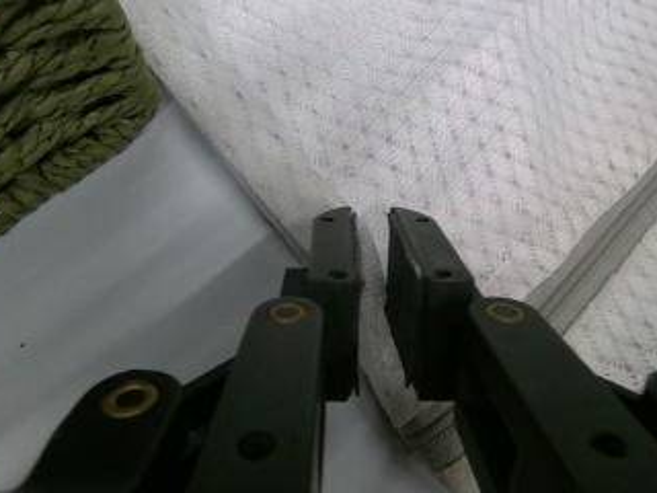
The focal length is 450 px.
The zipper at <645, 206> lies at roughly 12.6 centimetres from the camera.
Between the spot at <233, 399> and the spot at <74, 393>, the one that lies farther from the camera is the spot at <74, 393>.
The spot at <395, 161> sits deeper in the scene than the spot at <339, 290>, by 4.1 centimetres.
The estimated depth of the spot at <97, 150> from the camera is 10.2 centimetres.
